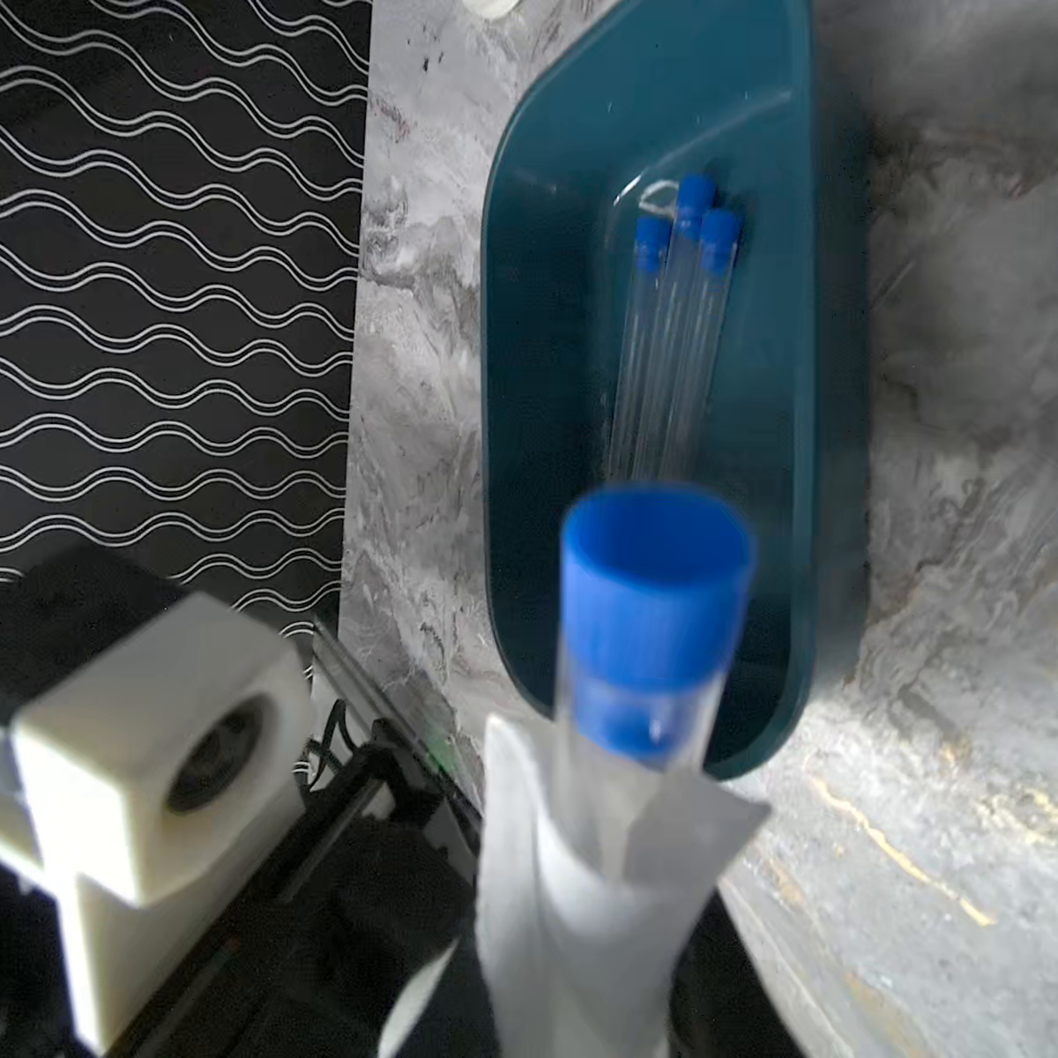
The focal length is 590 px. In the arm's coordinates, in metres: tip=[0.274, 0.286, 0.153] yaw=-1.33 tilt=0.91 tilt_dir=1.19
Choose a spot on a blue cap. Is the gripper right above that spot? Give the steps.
Blue cap: pixel (719, 229)
Spot straight below the gripper: (932, 691)
Error right in the picture ≈ -0.072 m
Error up in the picture ≈ 0.161 m
Picture right, in the arm's axes = (cos(yaw), sin(yaw)) = (cos(-1.33), sin(-1.33)) = (0.238, -0.971)
Picture up, in the arm's axes = (-sin(yaw), cos(yaw)) = (0.971, 0.238)
Move = error right · picture right + error up · picture up = -0.072 · (0.238, -0.971) + 0.161 · (0.971, 0.238) = (0.139, 0.108) m
Target = tip + move = (0.274, 0.286) + (0.139, 0.108) = (0.413, 0.394) m
Length of the move = √(0.139² + 0.108²) = 0.176 m
Lined up (within 0.02 m)? 0.176 ≥ 0.02, so no
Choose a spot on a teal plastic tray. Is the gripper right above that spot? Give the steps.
Teal plastic tray: pixel (690, 85)
Spot straight below the gripper: (932, 691)
Error right in the picture ≈ -0.072 m
Error up in the picture ≈ 0.206 m
Picture right, in the arm's axes = (cos(yaw), sin(yaw)) = (cos(-1.33), sin(-1.33)) = (0.238, -0.971)
Picture up, in the arm's axes = (-sin(yaw), cos(yaw)) = (0.971, 0.238)
Move = error right · picture right + error up · picture up = -0.072 · (0.238, -0.971) + 0.206 · (0.971, 0.238) = (0.183, 0.119) m
Target = tip + move = (0.274, 0.286) + (0.183, 0.119) = (0.457, 0.405) m
Length of the move = √(0.183² + 0.119²) = 0.218 m
Lined up (within 0.02 m)? 0.218 ≥ 0.02, so no
